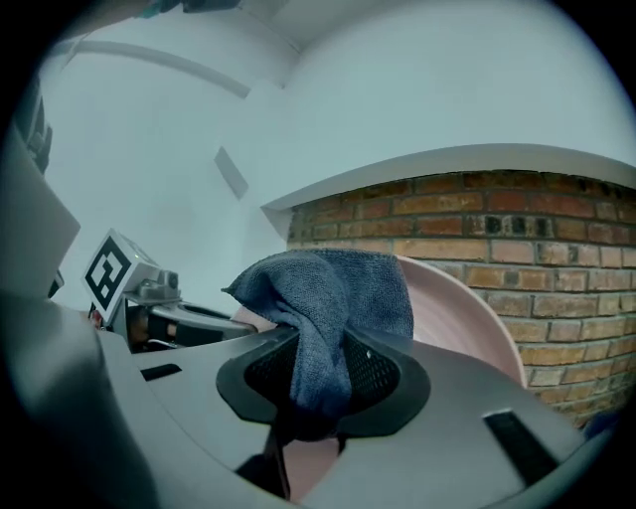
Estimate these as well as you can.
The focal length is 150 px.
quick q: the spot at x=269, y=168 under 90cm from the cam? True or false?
true

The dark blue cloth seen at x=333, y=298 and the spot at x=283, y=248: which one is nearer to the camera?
dark blue cloth seen at x=333, y=298

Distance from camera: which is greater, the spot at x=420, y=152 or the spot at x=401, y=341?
spot at x=420, y=152

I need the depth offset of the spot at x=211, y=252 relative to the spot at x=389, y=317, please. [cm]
45.2

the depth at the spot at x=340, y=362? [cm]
9.6

